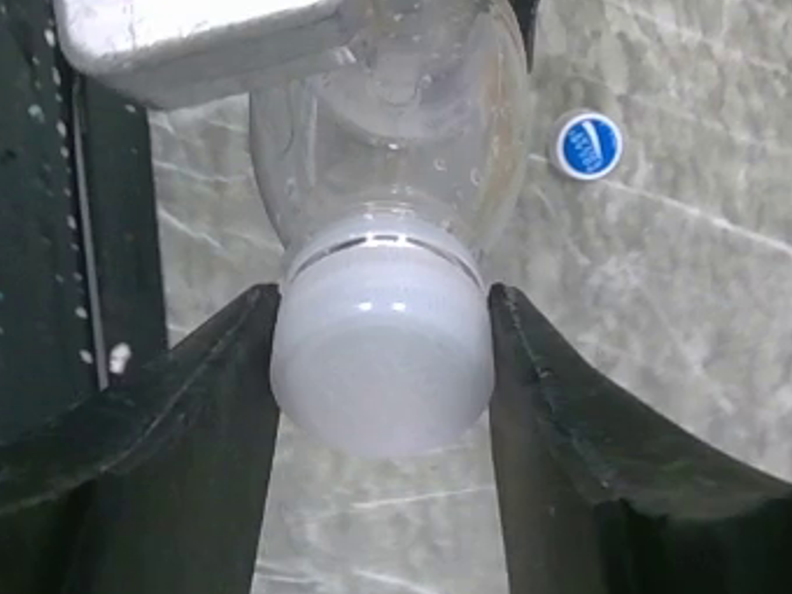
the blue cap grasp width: 0.030 m.
